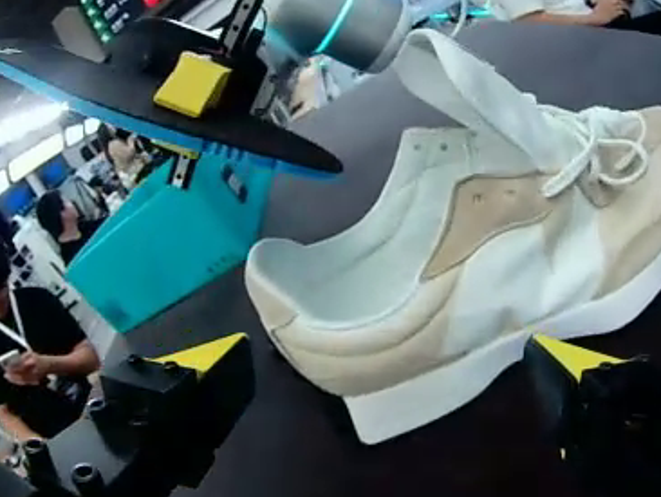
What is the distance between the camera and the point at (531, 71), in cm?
45.0 centimeters
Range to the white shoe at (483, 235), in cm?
14.3 centimeters
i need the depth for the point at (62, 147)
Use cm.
526.5 centimeters
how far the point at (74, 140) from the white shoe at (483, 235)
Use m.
7.106 meters
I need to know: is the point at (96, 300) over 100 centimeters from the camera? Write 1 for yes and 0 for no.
0
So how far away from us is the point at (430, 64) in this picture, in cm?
15.4 centimeters
